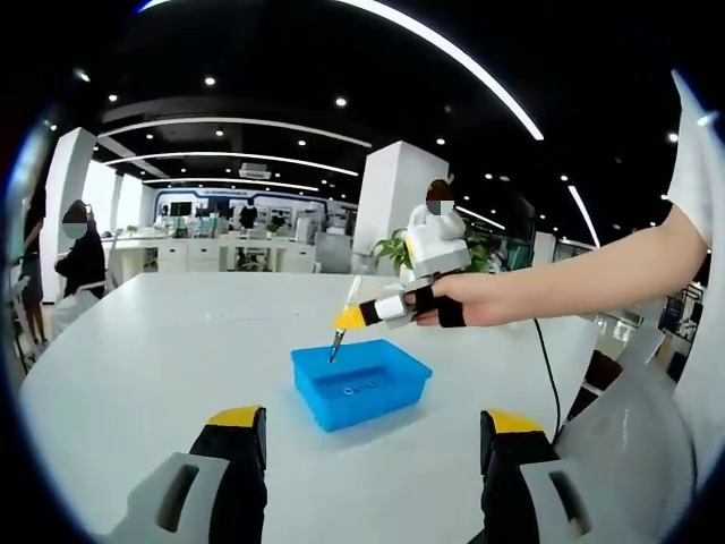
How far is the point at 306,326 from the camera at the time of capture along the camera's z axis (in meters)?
0.54

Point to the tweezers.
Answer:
[337,343]

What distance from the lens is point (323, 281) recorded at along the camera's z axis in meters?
1.04

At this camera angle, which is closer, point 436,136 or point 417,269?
point 417,269

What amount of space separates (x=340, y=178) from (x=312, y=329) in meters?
5.10

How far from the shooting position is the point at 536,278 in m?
0.21

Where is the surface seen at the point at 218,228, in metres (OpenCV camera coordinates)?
(-3.496, -1.482, 4.322)

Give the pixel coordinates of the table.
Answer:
(171,364)

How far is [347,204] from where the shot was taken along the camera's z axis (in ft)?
16.44

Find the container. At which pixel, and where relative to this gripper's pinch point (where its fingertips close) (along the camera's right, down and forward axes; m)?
(392,397), offset (0.019, 0.073, 0.171)

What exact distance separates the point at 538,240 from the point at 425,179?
3.67 m

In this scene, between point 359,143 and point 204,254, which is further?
point 359,143

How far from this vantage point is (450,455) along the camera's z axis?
0.23m

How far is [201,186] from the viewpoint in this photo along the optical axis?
157.07 inches

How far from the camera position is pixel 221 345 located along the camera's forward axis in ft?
1.23

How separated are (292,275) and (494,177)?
411.3 cm

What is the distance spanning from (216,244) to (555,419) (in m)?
2.94

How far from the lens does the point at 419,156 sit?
3.16m

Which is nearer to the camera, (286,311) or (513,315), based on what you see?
(513,315)

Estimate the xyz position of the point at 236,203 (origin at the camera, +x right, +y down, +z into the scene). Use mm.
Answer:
(-3098, -2040, 4380)
